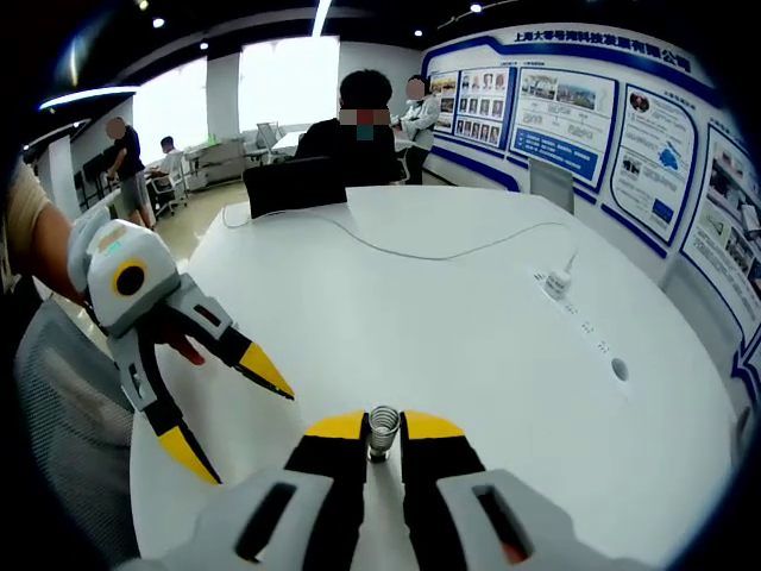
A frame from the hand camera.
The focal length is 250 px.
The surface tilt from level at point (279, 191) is 80 degrees.
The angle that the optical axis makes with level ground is 38 degrees.
